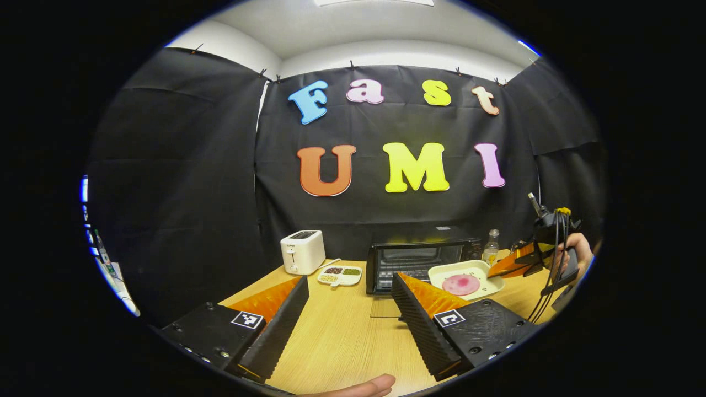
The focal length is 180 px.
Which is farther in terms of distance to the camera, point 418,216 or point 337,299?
point 418,216

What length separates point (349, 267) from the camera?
0.639 m

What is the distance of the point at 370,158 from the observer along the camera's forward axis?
0.831 metres

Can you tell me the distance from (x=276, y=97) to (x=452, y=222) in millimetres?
1299

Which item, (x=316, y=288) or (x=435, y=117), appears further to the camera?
(x=435, y=117)

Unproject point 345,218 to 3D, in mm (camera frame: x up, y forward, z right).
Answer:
(-85, 829, -24)

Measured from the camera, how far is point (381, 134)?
827 mm

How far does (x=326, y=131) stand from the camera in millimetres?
866

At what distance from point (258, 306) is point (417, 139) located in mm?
931

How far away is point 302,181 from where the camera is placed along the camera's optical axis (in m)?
0.861

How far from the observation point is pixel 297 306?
105 millimetres

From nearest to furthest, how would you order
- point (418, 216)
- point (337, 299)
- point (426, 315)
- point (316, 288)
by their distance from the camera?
1. point (426, 315)
2. point (337, 299)
3. point (316, 288)
4. point (418, 216)

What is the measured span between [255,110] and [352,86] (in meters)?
0.589

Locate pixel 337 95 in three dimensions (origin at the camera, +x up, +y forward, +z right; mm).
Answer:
(711, 846, -71)

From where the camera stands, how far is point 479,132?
0.715 metres

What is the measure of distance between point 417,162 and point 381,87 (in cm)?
56.3

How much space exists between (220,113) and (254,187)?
0.494 m

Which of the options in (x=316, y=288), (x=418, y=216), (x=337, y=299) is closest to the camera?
(x=337, y=299)

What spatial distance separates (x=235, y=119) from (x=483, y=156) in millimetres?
1306

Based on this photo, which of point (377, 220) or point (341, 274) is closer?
point (341, 274)

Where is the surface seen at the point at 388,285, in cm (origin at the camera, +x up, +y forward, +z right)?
(-27.2, 44.8, 11.1)

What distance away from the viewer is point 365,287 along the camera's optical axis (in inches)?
19.62

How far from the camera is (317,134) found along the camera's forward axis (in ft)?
2.862
